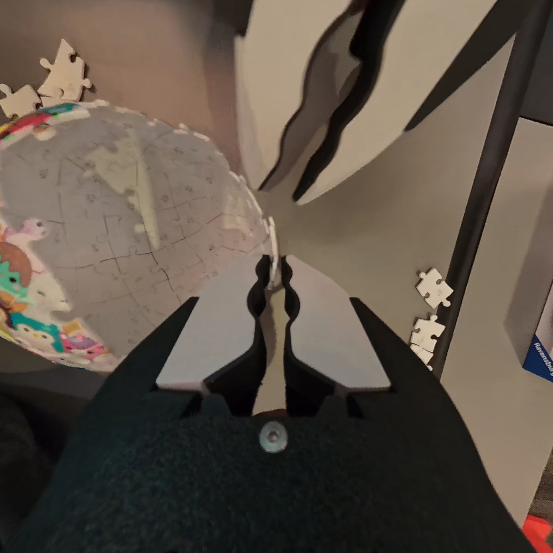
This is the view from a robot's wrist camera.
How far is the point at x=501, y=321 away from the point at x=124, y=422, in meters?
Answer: Around 0.31 meters, point to point.
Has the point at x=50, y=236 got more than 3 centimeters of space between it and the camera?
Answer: Yes
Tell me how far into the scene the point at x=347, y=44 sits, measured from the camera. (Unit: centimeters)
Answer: It's roughly 18 centimeters from the lens.
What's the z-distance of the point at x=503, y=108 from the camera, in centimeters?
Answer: 20 centimeters.
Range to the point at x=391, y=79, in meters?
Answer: About 0.08 meters from the camera.
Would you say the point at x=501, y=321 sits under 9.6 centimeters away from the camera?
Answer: No
